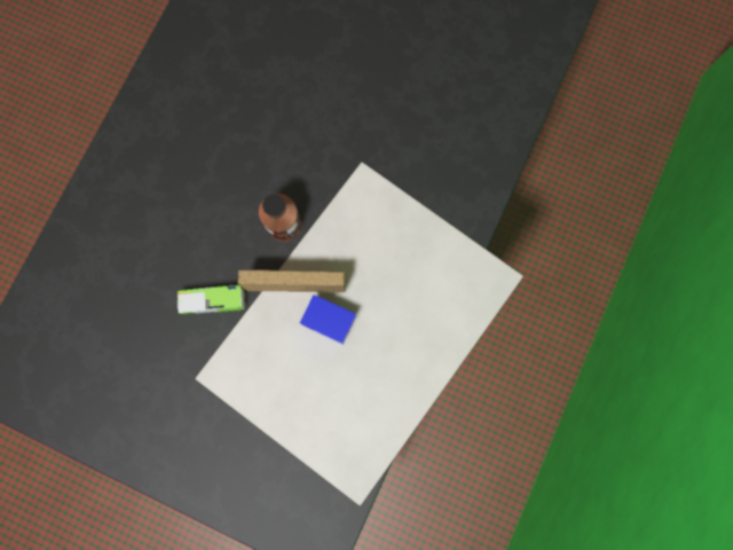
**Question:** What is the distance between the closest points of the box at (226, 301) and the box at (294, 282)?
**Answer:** 0.2 inches

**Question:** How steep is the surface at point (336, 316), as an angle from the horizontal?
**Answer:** 0 degrees

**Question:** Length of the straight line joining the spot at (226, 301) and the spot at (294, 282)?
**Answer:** 4.4 inches

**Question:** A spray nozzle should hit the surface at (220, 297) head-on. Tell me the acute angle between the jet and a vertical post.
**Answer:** 0 degrees

